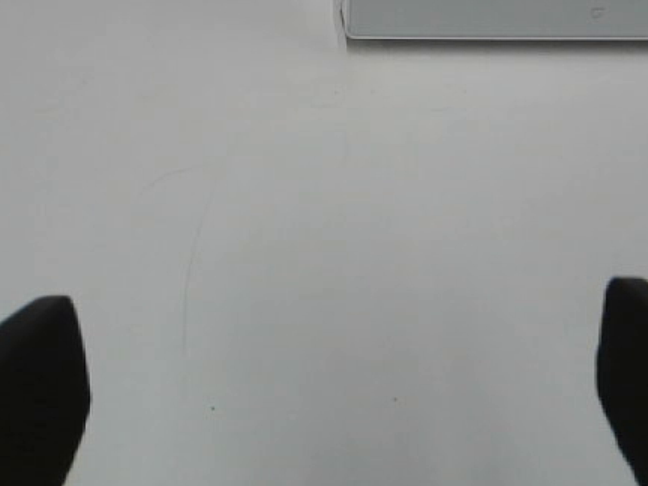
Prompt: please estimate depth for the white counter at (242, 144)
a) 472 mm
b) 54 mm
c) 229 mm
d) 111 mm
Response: a) 472 mm

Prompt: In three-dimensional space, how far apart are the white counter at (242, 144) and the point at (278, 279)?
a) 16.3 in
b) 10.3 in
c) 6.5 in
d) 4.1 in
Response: d) 4.1 in

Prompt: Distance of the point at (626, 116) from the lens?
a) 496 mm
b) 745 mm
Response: a) 496 mm

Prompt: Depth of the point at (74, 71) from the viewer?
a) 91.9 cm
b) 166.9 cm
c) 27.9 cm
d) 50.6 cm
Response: d) 50.6 cm

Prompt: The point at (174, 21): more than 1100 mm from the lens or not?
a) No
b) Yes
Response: a) No

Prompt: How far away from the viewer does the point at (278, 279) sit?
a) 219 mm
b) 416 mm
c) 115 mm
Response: b) 416 mm

